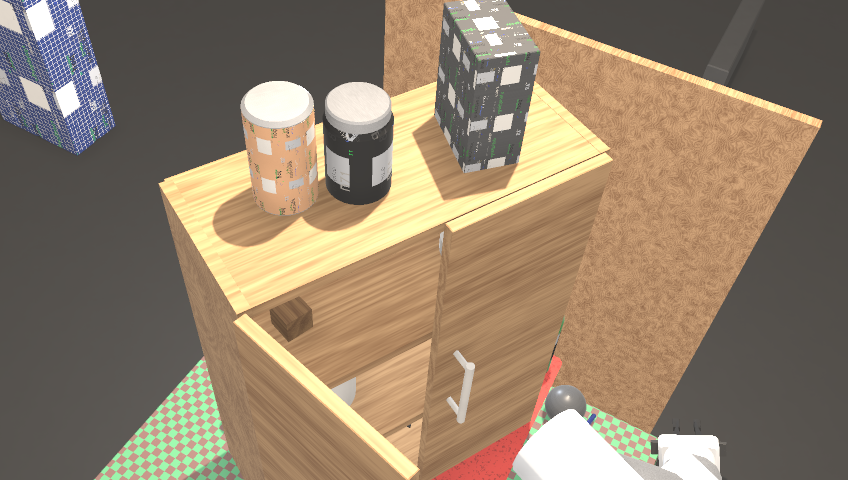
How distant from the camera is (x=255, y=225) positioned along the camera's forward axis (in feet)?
2.625

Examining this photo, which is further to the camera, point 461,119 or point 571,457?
point 571,457

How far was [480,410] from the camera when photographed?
117.7 cm

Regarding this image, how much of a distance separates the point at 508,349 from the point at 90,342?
1529 millimetres

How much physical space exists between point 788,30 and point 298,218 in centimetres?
321.0

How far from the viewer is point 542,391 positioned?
137.6 centimetres

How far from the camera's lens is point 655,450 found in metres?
1.193

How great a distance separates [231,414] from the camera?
105.8 cm

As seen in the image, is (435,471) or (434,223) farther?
(435,471)

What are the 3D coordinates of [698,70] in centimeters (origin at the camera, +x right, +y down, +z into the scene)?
(107.9, -66.6, 319.6)

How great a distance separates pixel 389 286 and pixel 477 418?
0.997 feet

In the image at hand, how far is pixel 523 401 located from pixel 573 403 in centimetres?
9.4

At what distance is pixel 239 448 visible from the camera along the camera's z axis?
1.131m

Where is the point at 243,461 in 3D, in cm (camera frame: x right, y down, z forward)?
(-25.6, 31.4, 115.2)

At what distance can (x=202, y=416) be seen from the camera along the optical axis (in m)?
1.310

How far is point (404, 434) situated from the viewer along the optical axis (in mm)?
1293

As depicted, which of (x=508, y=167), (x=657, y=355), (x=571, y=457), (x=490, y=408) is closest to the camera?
(x=508, y=167)
